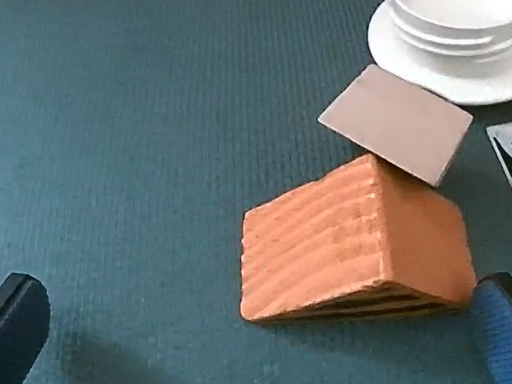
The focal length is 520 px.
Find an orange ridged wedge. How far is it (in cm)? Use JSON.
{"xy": [353, 251], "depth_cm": 10.0}
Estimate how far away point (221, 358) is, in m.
0.110
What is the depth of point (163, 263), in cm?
12.5
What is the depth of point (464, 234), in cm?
12.1
